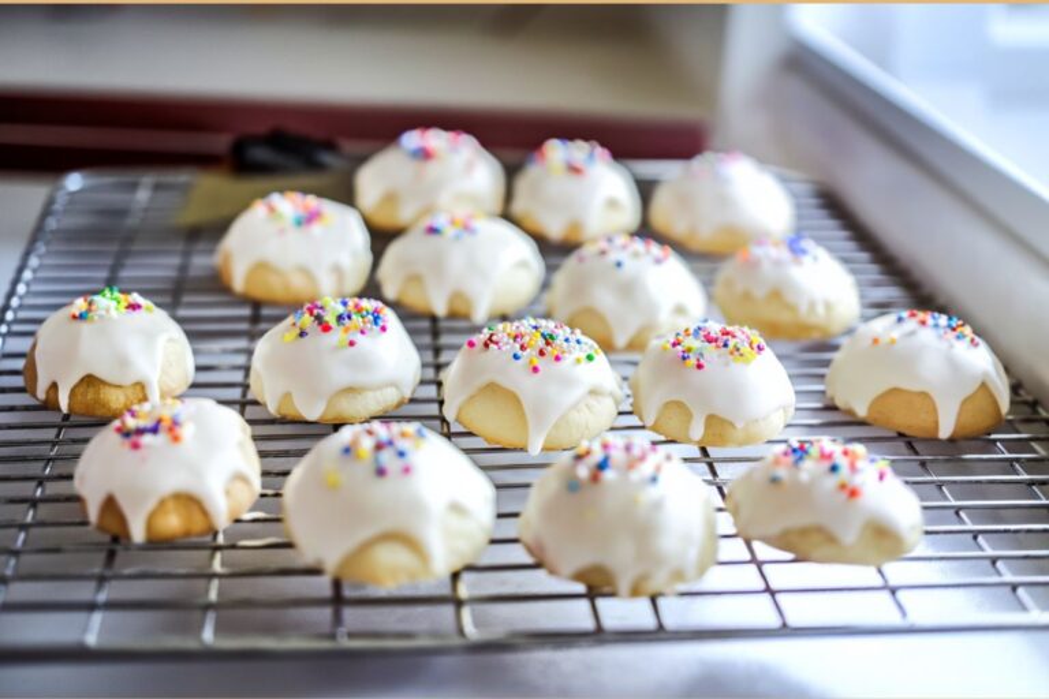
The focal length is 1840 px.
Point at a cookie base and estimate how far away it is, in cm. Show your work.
Location: (111, 393)
Edge pixels: (30, 395), (191, 377)
Span in pixels = √((191 - 30)² + (395 - 377)²) = 162 px
Actual span ≈ 4.3 cm
Distance from the camera = focal length · actual span / span in pixels = 1840 · 4.3 / 162 = 48.8 cm
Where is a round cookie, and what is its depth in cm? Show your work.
Location: (387, 504)
Edge pixels: (283, 498), (493, 509)
Span in pixels = √((493 - 283)² + (509 - 498)²) = 210 px
Actual span ≈ 4.8 cm
Distance from the camera = focal length · actual span / span in pixels = 1840 · 4.8 / 210 = 42.1 cm
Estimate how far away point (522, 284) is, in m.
0.561
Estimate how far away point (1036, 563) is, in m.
0.437
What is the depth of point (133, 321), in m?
0.495
